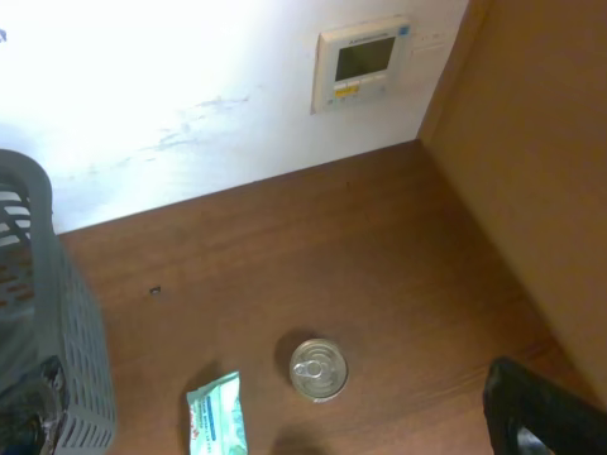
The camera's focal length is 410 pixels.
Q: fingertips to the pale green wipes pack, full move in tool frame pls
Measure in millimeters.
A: 77 left, then 332 down, then 279 forward
